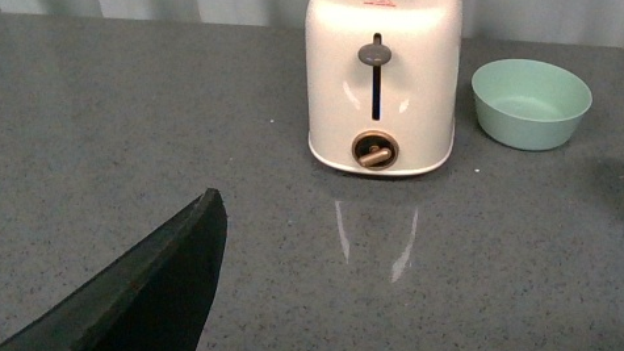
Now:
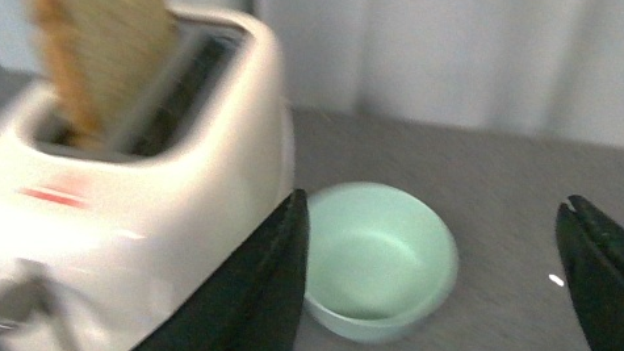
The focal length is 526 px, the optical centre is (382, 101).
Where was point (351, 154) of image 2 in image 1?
[484, 60]
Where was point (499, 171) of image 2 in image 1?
[600, 67]
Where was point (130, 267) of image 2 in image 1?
[428, 38]
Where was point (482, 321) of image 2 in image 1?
[612, 142]
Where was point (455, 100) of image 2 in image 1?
[557, 19]
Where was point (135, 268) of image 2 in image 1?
[430, 39]
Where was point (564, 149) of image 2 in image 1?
out of view
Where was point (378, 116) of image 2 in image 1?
[496, 39]
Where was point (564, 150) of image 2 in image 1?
out of view
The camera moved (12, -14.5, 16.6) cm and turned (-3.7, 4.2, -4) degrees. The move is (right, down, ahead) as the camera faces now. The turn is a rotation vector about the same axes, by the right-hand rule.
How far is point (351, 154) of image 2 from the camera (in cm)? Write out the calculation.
In image 1: (484, 60)
Lens distortion: small
Without the rotation = (484, 60) rotated by (3.7, -4.2, 4) degrees = (449, 32)
Disparity in y = 32 - 154 = -122 px
Pixels from centre = 32 - 101 = -69 px
Depth = (focal length * move down - pixels from centre * move ahead) / disparity = (526 * (-14.5) - (-69) * 16.6) / (-122) = (-7627 - (-1145.4)) / (-122) = -6481.6 / (-122) = 53.1 cm
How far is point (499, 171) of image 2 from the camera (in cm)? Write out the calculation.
In image 1: (600, 67)
Lens distortion: small
Without the rotation = (600, 67) rotated by (3.7, -4.2, 4) degrees = (560, 48)
Disparity in y = 48 - 171 = -123 px
Pixels from centre = 48 - 101 = -53 px
Depth = (focal length * move down - pixels from centre * move ahead) / disparity = (526 * (-14.5) - (-53) * 16.6) / (-123) = (-7627 - (-879.8)) / (-123) = -6747.2 / (-123) = 54.9 cm
